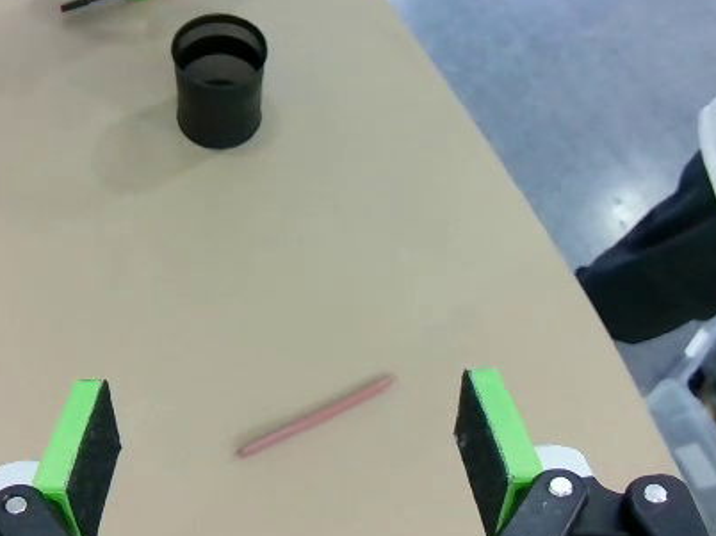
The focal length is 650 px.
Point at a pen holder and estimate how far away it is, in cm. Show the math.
Pixel: (218, 48)
Opposite edges: (219, 15), (219, 148)
Size in the image = 148 - 15 = 133 px
Physical size: about 12.3 cm
Depth = focal length * physical size / size in the image = 650 * 12.3 / 133 = 60.1 cm
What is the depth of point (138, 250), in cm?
55.4
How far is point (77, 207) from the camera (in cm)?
56.8
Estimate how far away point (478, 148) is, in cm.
63.0
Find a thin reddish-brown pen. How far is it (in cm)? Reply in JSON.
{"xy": [373, 387], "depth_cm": 51.1}
